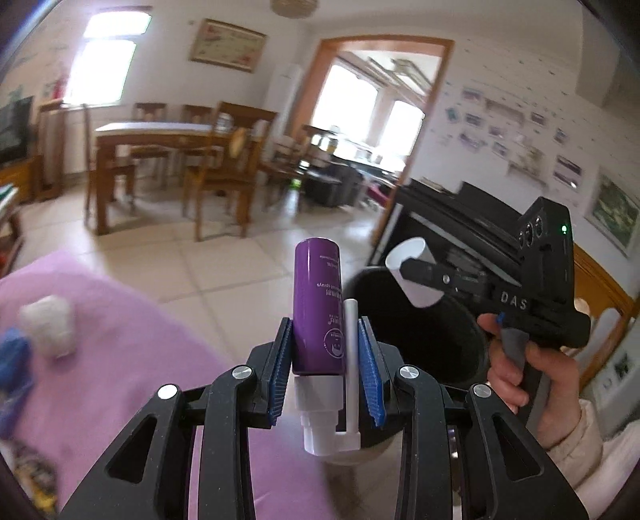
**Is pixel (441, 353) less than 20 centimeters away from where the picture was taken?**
No

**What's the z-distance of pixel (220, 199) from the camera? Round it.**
234 centimeters

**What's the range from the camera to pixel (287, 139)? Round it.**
277 centimeters

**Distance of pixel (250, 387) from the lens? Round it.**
7 centimeters

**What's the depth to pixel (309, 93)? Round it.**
288 centimeters

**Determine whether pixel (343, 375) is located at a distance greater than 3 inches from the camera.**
Yes

